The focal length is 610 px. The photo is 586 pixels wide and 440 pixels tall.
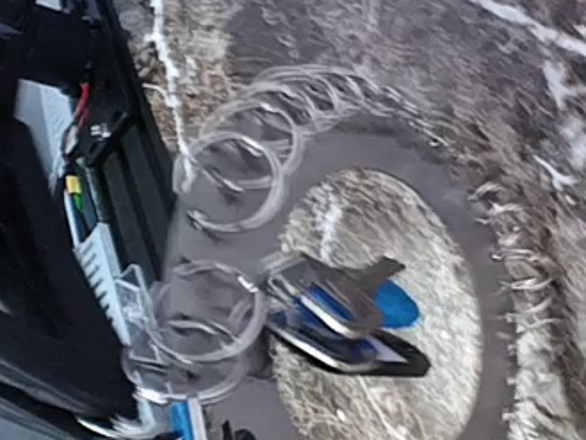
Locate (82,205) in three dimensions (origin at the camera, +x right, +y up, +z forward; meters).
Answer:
(-0.162, 0.009, 0.454)

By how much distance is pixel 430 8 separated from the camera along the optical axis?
0.263m

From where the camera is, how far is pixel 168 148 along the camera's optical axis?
15.28 inches

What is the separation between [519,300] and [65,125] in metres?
0.407

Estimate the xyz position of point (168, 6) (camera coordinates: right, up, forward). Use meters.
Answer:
(-0.088, 0.153, 0.412)

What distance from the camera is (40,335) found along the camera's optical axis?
10.4cm

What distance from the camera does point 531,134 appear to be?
226mm

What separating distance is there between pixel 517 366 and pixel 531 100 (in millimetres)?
101

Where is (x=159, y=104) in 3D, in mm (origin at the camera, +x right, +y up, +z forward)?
(-90, 78, 401)

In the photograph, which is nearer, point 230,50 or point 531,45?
point 531,45

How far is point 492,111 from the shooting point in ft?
0.783

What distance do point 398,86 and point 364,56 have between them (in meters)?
0.027

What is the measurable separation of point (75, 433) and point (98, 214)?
354mm

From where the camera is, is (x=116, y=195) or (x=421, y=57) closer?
(x=421, y=57)

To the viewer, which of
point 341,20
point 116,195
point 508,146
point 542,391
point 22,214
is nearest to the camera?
point 22,214

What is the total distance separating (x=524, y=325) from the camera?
0.719ft

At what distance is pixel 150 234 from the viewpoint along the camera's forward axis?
1.284ft

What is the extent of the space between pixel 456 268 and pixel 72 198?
1.102 ft

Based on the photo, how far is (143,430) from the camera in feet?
0.348

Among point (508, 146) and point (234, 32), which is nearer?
point (508, 146)

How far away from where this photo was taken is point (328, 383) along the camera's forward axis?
0.278 metres

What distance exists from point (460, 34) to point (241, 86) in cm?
14.1

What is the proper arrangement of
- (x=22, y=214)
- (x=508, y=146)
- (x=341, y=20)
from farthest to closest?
(x=341, y=20), (x=508, y=146), (x=22, y=214)
